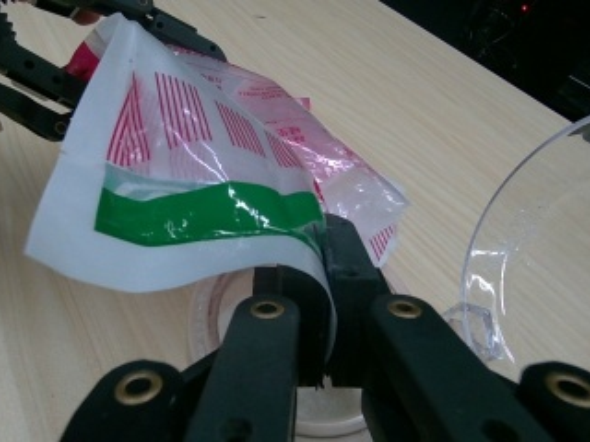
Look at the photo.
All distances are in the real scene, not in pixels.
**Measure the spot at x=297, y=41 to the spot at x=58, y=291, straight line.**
377 mm

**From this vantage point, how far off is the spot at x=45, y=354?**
194 mm

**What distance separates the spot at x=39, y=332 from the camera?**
200 mm

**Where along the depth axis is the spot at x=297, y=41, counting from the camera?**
465 mm

